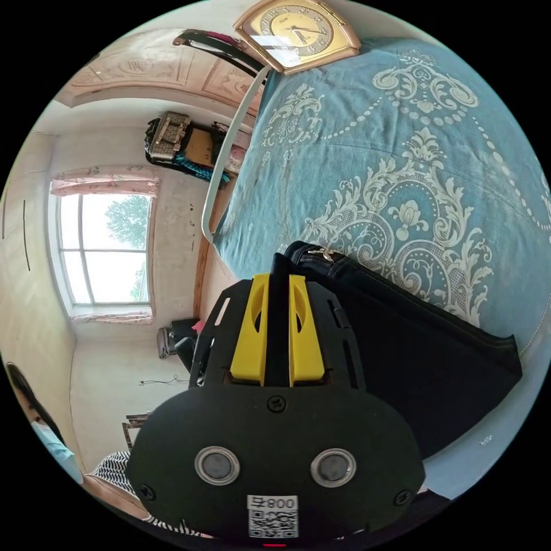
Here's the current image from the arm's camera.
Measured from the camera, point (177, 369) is 9.9 feet away.
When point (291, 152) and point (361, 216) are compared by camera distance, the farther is point (291, 152).
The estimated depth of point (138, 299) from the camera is 9.4 feet.
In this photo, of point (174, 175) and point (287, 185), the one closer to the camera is point (287, 185).
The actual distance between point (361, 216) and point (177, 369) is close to 14.3 feet.
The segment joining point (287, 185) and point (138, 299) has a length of 13.5 feet.
